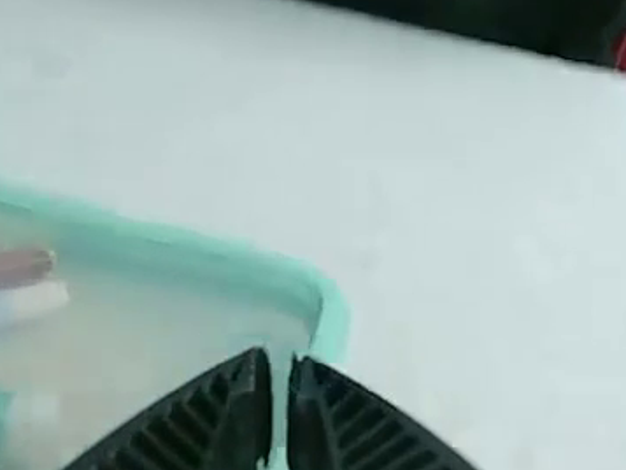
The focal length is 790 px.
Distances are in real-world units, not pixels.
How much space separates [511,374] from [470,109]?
16.2 centimetres

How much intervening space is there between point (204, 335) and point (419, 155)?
0.143 meters

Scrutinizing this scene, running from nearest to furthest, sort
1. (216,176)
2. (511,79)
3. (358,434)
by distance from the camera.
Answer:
(358,434), (216,176), (511,79)

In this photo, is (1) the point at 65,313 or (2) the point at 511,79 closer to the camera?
(1) the point at 65,313

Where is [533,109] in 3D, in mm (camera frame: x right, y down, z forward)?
(111, -63, 397)

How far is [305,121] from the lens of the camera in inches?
14.13

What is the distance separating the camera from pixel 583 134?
38.7 cm

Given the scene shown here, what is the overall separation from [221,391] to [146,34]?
0.303 m

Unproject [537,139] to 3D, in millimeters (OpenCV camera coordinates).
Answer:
(108, -46, 379)

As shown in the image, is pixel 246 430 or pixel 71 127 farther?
pixel 71 127

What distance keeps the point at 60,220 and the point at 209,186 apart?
0.060 m

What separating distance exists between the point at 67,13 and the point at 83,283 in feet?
0.597

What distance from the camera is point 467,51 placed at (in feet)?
1.411

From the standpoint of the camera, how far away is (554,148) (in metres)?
0.374

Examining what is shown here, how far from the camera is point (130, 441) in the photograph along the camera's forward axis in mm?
107

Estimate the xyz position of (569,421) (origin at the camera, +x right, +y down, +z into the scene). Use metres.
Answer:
(0.084, 0.062, 0.258)

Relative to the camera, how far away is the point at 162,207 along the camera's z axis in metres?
0.302

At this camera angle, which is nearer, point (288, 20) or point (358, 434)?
point (358, 434)

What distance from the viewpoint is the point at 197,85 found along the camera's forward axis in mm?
367

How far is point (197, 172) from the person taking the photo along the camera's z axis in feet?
1.055

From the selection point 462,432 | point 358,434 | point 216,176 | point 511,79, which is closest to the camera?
point 358,434

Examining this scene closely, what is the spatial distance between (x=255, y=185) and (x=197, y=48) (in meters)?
0.105

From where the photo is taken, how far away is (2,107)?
1.093 feet
